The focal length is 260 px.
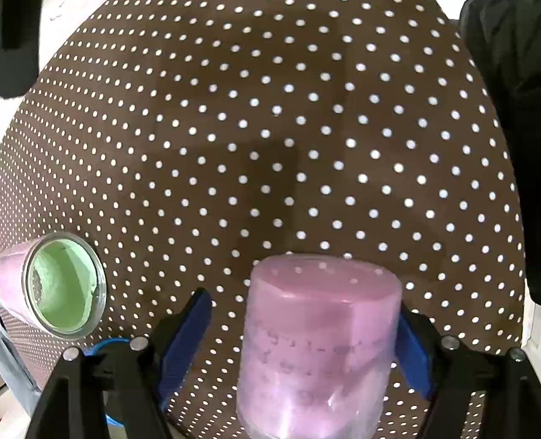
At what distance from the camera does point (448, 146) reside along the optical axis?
83 millimetres

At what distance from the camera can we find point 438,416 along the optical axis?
3.9 centimetres

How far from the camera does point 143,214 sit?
124mm

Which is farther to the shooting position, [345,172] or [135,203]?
[135,203]

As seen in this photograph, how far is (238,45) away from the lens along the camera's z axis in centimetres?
9.7

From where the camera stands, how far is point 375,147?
9.2cm

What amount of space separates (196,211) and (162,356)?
0.220 feet

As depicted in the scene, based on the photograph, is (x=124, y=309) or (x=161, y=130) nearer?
(x=161, y=130)

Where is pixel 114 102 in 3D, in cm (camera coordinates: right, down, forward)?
(-9.0, -6.6, 11.7)

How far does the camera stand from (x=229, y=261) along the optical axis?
0.381 feet

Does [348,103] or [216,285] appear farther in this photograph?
[216,285]

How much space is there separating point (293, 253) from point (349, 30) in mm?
100

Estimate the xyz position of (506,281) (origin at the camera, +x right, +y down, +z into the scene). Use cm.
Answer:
(11.4, 3.0, 8.4)

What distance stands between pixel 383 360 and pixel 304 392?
2.9 centimetres

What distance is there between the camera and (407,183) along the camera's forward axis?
0.091 m

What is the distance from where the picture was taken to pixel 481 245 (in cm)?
8.6

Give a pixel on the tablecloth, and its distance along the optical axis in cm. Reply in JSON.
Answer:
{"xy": [291, 110], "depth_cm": 9.7}

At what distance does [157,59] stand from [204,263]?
10.8cm
